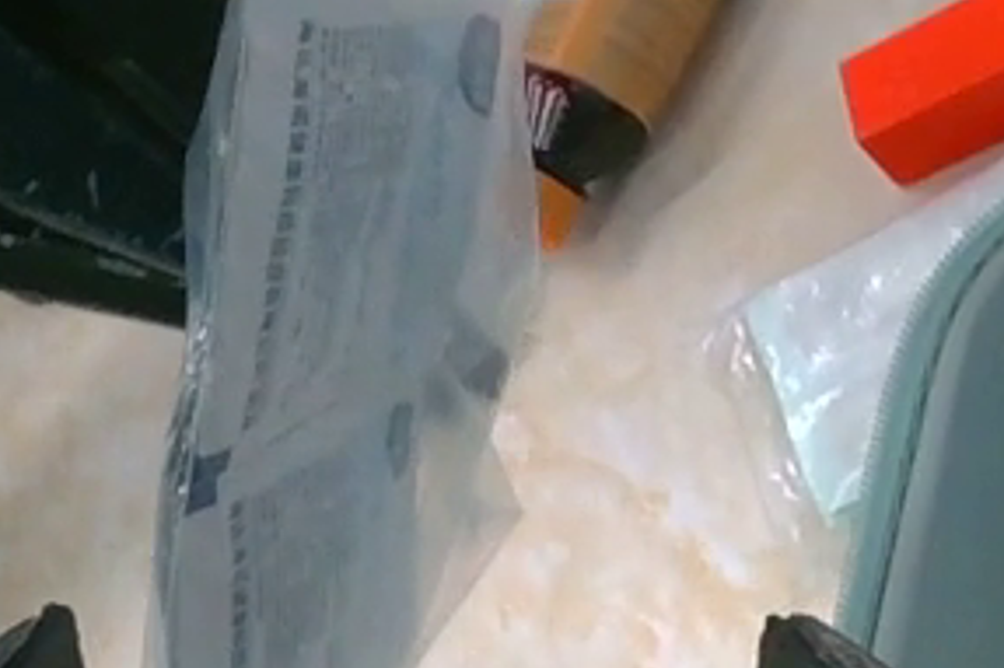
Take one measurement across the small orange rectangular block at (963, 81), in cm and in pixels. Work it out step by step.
Actual span ≈ 3.3 cm
Edge pixels: (931, 16), (995, 144)
Span in the image = √((995 − 931)² + (144 − 16)²) = 143 px
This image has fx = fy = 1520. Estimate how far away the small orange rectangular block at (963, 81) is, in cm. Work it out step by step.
Distance = focal length × actual span ÷ span in the image = 1520 × 3.3 ÷ 143 = 35.1 cm
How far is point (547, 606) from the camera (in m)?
0.401
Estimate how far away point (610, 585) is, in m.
0.389
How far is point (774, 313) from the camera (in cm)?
37.0
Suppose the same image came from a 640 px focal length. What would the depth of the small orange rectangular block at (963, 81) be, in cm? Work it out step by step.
Distance = focal length × actual span ÷ span in the image = 640 × 3.3 ÷ 143 = 14.8 cm
